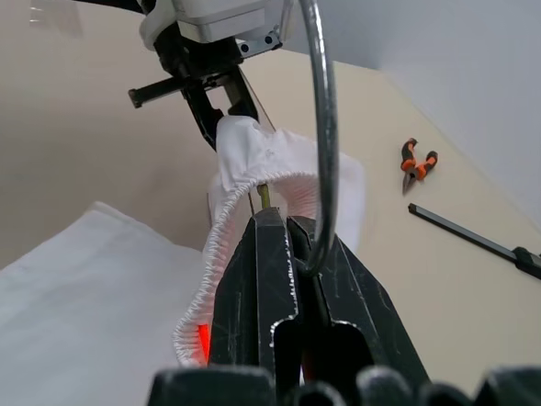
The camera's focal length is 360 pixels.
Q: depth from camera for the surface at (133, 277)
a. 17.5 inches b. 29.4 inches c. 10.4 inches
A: c
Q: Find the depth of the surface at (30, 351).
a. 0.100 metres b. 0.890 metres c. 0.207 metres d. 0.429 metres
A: c
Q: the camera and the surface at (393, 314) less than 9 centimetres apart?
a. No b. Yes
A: b
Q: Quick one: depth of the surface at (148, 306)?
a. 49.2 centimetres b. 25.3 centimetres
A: b
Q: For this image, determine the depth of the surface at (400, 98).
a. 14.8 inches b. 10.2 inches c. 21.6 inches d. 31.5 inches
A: d
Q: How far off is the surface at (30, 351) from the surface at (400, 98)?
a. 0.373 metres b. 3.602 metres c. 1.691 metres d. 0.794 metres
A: d
